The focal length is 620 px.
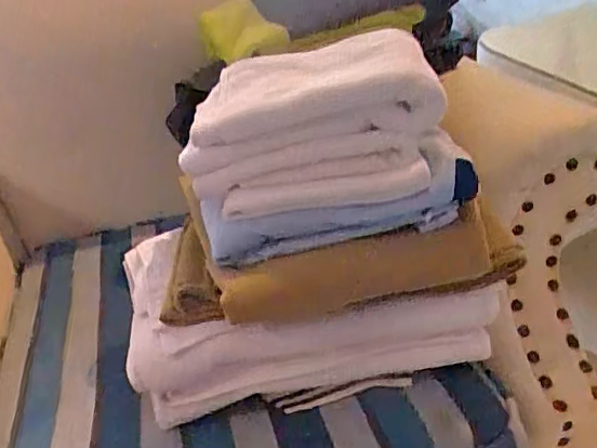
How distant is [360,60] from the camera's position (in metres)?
0.664

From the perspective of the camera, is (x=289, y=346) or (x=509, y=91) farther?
(x=509, y=91)

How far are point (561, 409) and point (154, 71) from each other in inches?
25.00

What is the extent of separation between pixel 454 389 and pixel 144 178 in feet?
2.275

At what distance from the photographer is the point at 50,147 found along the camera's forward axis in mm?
1096

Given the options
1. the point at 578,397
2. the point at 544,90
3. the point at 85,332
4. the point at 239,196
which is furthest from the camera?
the point at 85,332

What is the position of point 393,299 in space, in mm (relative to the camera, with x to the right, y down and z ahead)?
(97, 77, 630)

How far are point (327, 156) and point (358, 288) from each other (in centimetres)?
13.5

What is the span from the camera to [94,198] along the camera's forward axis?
1189 mm

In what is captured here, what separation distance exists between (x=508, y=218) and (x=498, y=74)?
0.686 feet

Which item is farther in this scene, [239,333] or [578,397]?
[578,397]

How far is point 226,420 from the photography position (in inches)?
25.67

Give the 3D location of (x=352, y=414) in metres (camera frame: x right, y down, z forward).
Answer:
(0.057, 0.205, 0.661)

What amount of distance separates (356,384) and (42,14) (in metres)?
0.625

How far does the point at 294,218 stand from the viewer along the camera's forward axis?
59.9 cm

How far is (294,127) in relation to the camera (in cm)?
60.7

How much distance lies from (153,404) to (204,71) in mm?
491

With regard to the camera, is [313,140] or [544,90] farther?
[544,90]

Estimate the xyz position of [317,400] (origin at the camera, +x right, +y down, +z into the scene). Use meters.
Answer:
(0.020, 0.188, 0.655)

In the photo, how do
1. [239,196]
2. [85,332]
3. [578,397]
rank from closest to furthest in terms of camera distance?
1. [239,196]
2. [578,397]
3. [85,332]

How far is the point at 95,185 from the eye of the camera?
1.168 m

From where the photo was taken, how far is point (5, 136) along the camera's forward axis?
1.153 m

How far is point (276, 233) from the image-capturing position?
60.1 cm
